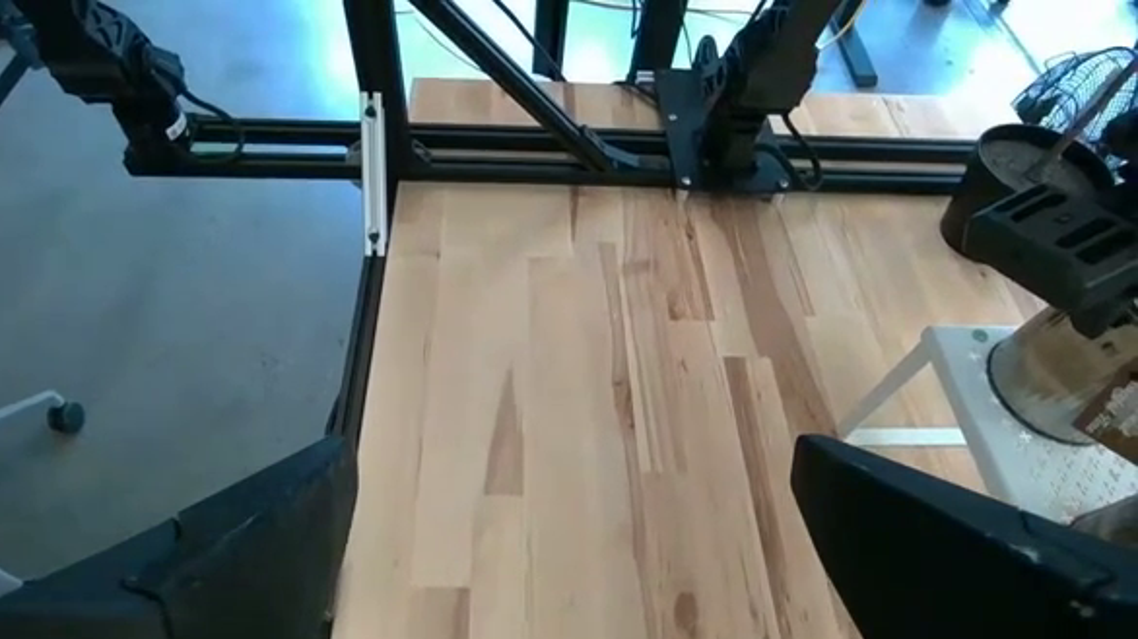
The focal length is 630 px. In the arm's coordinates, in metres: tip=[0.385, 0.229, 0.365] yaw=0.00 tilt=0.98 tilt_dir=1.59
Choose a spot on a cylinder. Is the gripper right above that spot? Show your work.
Cylinder: at (1053, 368)
Where the gripper would land: below the picture
Offset right in the picture ≈ 0.278 m
Offset up in the picture ≈ 0.147 m
Picture right, in the arm's axes = (cos(yaw), sin(yaw)) = (cos(0.00), sin(0.00)) = (1.000, 0.000)
Picture up, in the arm's axes = (-sin(yaw), cos(yaw)) = (0.000, 1.000)
Move = offset right × picture right + offset up × picture up = 0.278 × (1.000, 0.000) + 0.147 × (0.000, 1.000) = (0.278, 0.147) m
Goal = tip + move = (0.385, 0.229) + (0.278, 0.147) = (0.663, 0.376) m
Distance to move = √(0.278² + 0.147²) = 0.314 m
Lined up (within 0.02 m)? 0.314 ≥ 0.02, so no
